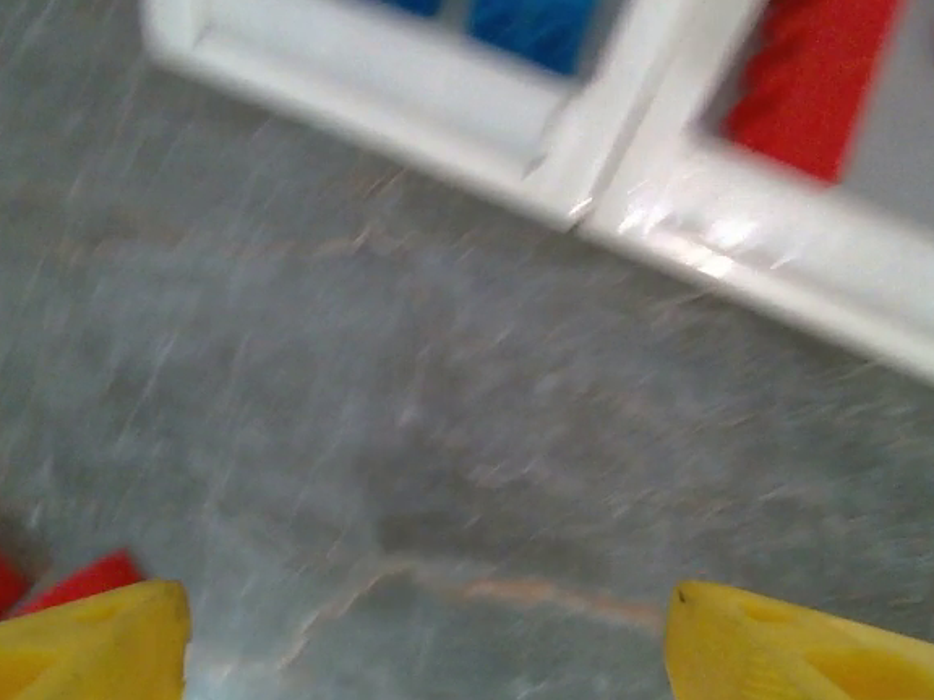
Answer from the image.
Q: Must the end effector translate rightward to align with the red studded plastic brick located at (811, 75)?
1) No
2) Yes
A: 2)
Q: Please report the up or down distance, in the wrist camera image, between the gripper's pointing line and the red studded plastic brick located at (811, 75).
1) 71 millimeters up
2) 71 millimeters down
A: 1)
